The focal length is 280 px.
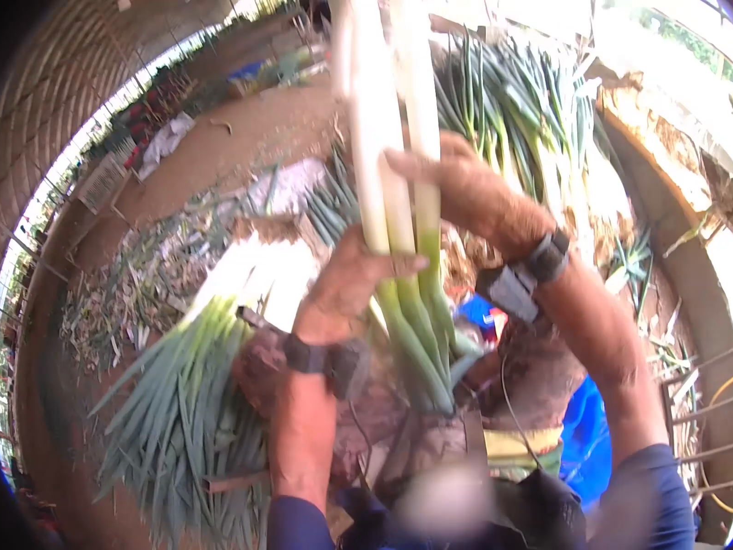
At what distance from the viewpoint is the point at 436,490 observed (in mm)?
323

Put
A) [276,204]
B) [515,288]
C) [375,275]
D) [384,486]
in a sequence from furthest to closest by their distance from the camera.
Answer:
1. [276,204]
2. [384,486]
3. [375,275]
4. [515,288]

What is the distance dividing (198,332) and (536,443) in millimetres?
728

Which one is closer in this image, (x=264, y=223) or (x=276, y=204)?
(x=264, y=223)

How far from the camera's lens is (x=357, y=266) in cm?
26.6

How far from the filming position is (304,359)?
11.29 inches

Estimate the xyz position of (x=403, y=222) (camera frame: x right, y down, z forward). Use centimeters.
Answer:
(3.6, -5.1, 27.0)

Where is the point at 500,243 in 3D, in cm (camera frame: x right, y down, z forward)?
(12.2, -2.9, 23.6)

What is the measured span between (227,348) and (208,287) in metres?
0.242

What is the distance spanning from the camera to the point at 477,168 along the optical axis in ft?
0.667

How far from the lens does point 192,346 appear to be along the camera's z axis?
1.727ft

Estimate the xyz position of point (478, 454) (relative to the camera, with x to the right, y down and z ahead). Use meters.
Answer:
(0.171, 0.283, 0.352)

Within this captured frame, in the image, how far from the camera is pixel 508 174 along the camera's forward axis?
2.570ft

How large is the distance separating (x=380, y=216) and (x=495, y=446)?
402mm

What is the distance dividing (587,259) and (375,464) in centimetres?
84.7

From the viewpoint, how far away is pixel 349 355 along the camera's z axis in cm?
27.2

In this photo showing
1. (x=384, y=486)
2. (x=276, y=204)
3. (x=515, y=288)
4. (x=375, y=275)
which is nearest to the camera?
(x=515, y=288)

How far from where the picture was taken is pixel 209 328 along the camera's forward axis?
0.578m

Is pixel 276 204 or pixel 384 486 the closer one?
pixel 384 486

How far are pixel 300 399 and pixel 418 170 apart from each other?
0.862ft

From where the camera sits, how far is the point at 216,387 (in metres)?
0.486

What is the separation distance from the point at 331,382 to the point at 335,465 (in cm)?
23.4

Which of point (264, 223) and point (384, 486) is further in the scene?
point (264, 223)
